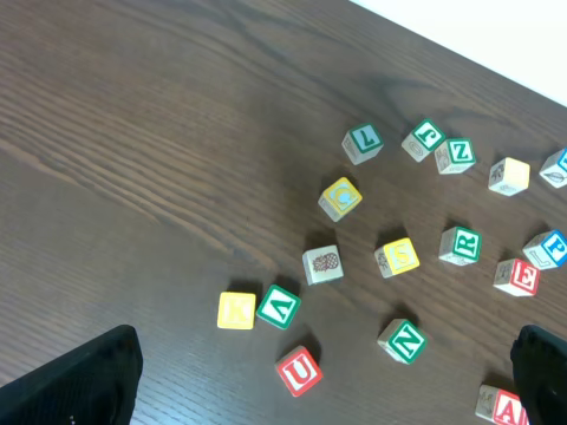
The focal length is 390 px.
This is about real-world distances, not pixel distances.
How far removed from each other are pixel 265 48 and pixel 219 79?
6.8 cm

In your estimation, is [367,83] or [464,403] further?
[367,83]

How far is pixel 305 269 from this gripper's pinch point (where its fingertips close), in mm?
274

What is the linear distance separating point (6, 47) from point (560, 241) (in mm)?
614

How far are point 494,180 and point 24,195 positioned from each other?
48.2 cm

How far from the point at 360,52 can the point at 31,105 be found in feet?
1.18

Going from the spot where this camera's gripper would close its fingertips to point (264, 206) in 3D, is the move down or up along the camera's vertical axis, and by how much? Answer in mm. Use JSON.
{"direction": "up", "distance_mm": 40}

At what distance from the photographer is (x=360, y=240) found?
0.40m

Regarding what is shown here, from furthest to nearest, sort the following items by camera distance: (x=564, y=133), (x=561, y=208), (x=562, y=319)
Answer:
(x=564, y=133), (x=561, y=208), (x=562, y=319)

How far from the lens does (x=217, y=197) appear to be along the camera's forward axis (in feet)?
1.30

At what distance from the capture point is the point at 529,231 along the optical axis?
41.2cm

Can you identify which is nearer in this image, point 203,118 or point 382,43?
point 203,118

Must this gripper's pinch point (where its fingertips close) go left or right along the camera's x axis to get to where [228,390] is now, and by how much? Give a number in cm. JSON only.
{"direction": "left", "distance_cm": 5.7}

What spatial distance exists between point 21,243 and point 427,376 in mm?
398

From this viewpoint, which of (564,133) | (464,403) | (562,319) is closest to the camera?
(464,403)

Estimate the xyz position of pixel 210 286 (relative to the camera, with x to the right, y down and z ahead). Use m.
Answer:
(-0.067, 0.070, 0.372)

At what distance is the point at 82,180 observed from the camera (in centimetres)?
39.1

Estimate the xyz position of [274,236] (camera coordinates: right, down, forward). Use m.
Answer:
(-0.008, 0.024, 0.389)

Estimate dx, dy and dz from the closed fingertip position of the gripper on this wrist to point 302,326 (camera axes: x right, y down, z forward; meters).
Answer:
(0.010, 0.075, 0.273)

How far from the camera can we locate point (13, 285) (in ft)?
1.18

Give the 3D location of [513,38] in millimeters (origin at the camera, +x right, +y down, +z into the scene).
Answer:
(270, -206, 423)

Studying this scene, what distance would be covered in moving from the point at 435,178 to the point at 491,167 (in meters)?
0.08

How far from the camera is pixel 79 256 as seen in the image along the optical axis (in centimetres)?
37.1

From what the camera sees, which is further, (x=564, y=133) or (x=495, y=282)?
(x=564, y=133)

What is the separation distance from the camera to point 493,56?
0.46 meters

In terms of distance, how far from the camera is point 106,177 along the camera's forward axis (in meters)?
0.39

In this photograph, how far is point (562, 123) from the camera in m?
0.46
